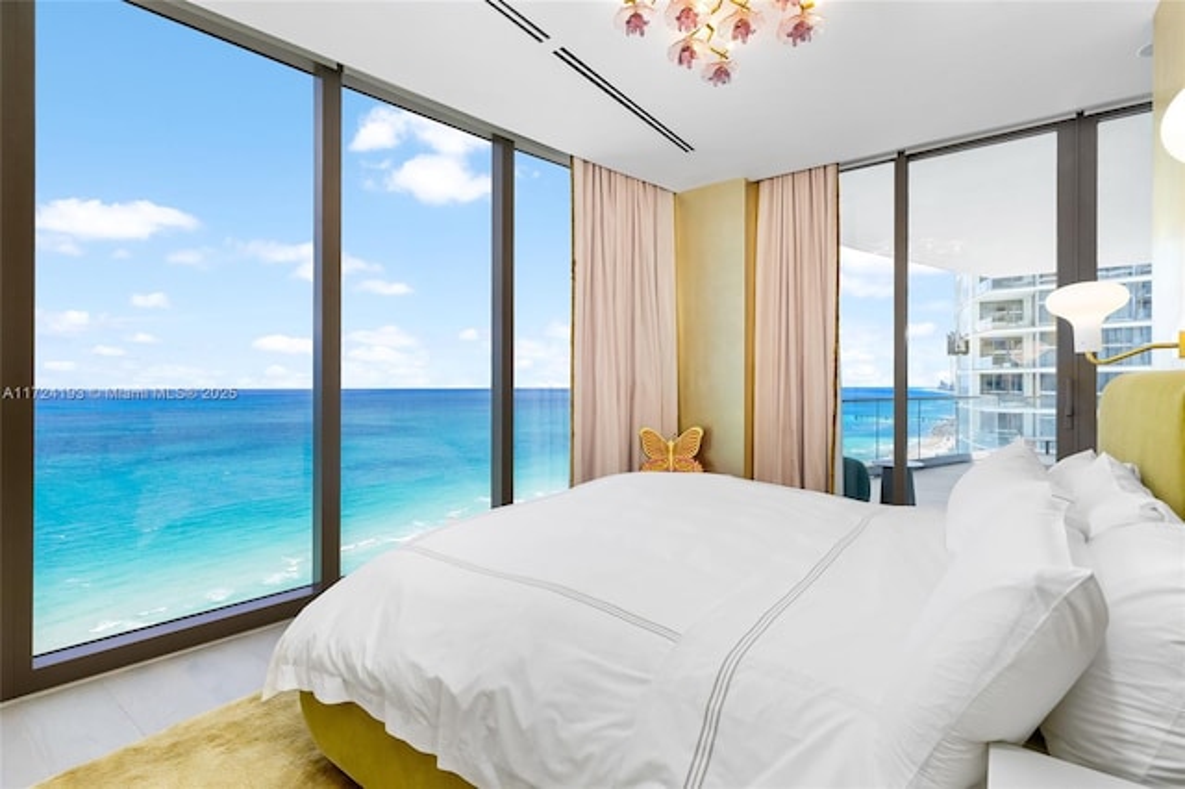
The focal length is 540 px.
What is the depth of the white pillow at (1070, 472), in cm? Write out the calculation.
Edges: (1091, 449), (1066, 497)
True size ≈ 16.3 cm
Apparent size = √((1091 − 1066)² + (497 − 449)²) = 54 px
Depth = focal length × true size / apparent size = 540 × 16.3 / 54 = 163.0 cm
